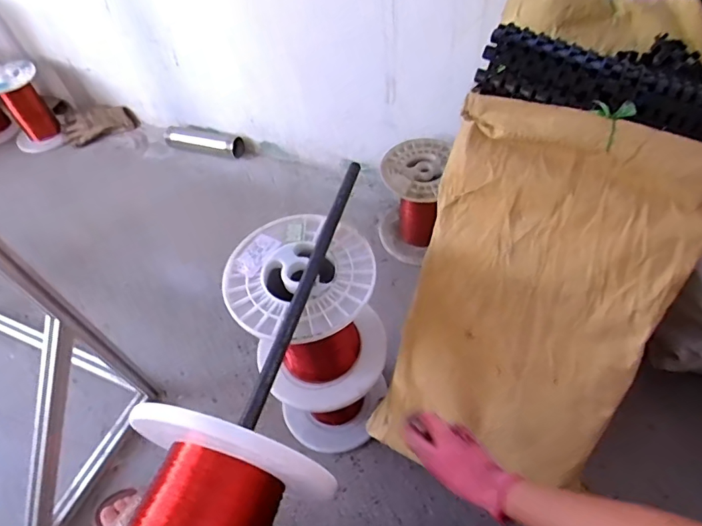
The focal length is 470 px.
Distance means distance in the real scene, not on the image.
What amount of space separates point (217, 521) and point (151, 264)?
914 millimetres

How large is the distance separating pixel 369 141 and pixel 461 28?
38.4 cm

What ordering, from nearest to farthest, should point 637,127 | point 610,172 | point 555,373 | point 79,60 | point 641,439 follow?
1. point 637,127
2. point 610,172
3. point 555,373
4. point 641,439
5. point 79,60

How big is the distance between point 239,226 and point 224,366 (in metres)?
0.379

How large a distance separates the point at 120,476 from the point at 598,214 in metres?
0.937

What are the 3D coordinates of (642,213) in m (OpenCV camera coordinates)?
(0.343, -0.058, 0.541)

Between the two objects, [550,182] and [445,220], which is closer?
[550,182]

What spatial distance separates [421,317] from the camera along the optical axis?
69.4 cm

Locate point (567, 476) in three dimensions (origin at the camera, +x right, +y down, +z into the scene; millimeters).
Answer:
(311, 307, 665)

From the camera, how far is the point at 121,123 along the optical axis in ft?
5.065

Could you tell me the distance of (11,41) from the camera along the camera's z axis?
149.3cm

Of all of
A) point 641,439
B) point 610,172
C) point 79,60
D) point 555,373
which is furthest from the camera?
point 79,60

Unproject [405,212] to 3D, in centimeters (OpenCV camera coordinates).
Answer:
(13.1, -12.0, 112.3)

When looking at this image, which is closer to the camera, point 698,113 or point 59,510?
point 698,113

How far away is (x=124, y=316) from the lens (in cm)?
111.4

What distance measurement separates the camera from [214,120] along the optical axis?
141.5 centimetres

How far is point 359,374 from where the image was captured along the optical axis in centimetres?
75.0

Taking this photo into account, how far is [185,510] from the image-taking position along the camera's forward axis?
41.0 centimetres

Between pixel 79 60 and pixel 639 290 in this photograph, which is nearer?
pixel 639 290

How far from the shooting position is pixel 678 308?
0.835 meters

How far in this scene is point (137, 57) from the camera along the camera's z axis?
1348 mm

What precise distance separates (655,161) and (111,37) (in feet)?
4.582

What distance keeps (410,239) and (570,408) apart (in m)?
0.592
